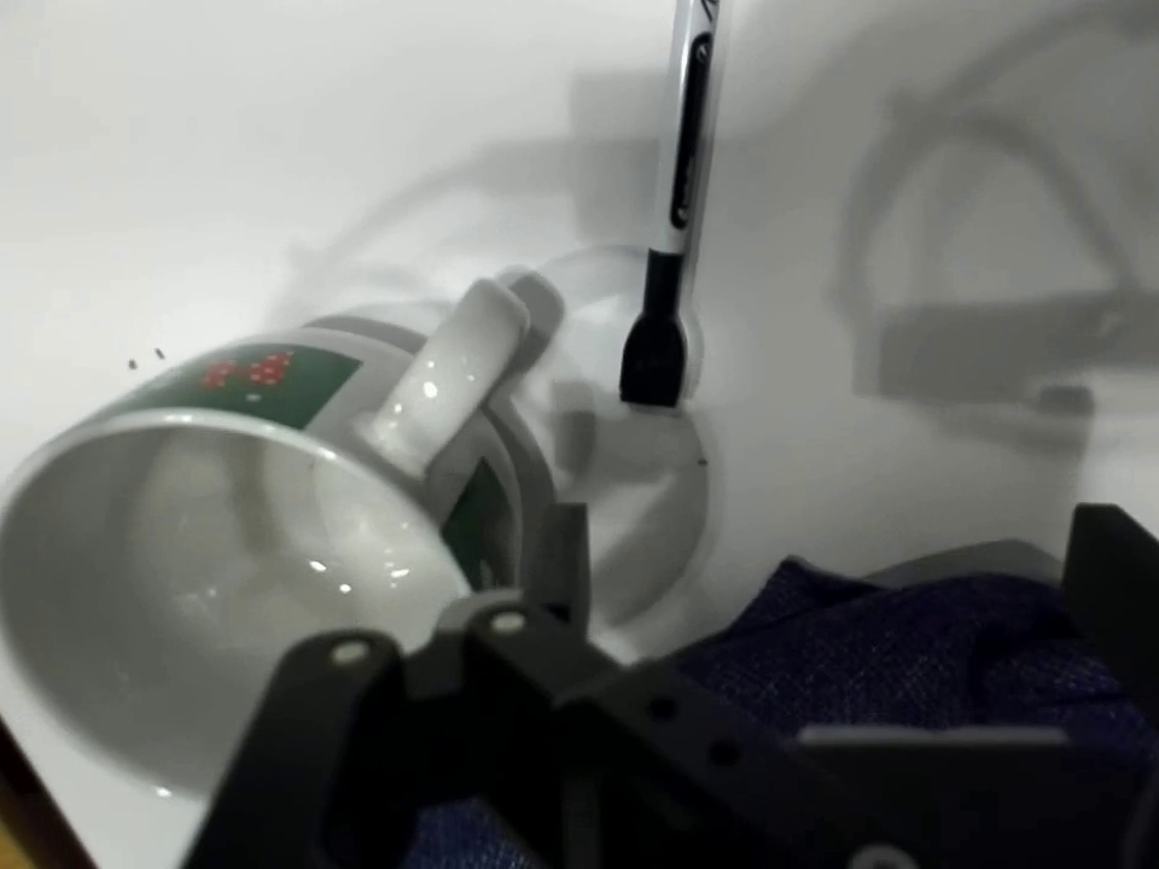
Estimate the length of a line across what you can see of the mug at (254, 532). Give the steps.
Actual size ~ 13.4 cm
Opposite edges: (33, 681), (512, 359)
Size in pixels = sqrt((512 - 33)**2 + (681 - 359)**2) = 577 px
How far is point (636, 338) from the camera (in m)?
0.259
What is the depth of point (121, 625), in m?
0.227
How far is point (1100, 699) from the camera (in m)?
0.274
